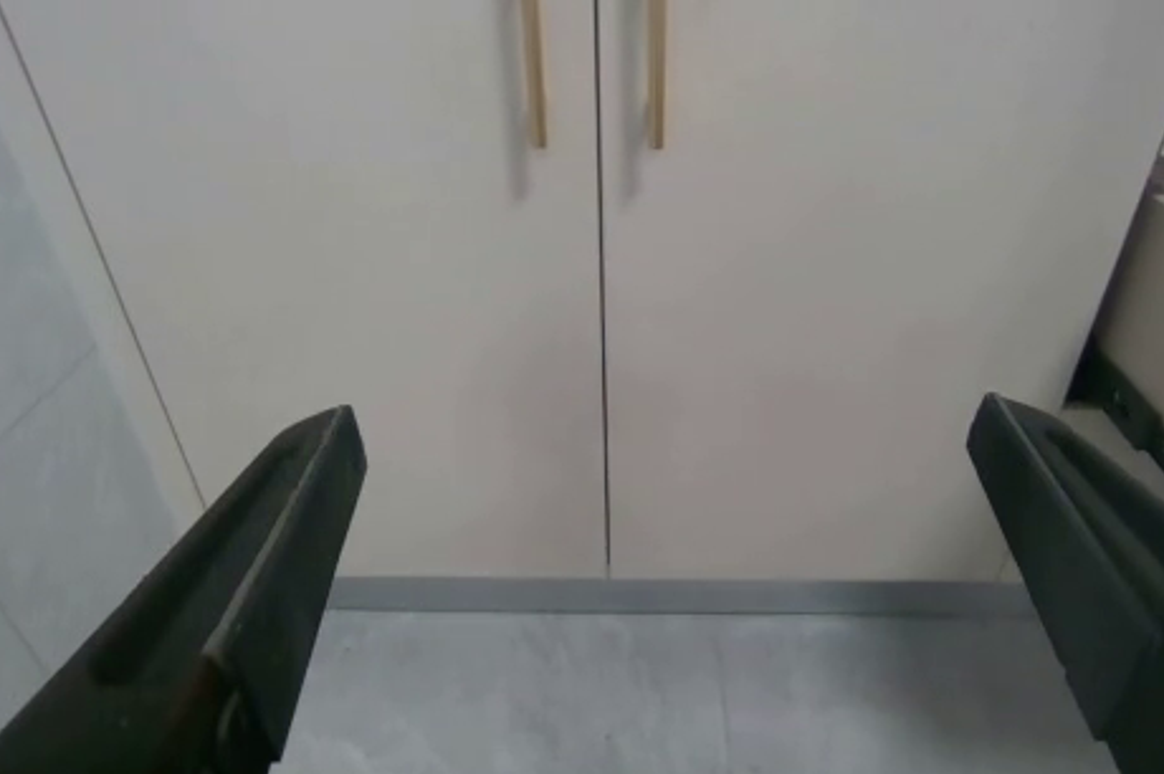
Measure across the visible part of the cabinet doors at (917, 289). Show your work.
Actual size ≈ 40.0 cm
Opposite edges: (606, 289), (1102, 289)
Size in the image = 1102 - 606 = 496 px
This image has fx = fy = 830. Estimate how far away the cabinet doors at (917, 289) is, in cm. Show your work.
Depth = focal length × actual size / size in the image = 830 × 40.0 / 496 = 66.9 cm
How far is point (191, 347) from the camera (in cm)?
71.4
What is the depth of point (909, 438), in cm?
76.5
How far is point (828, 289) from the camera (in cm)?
66.7
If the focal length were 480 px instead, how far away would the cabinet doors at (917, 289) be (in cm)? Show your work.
Depth = focal length × actual size / size in the image = 480 × 40.0 / 496 = 38.7 cm
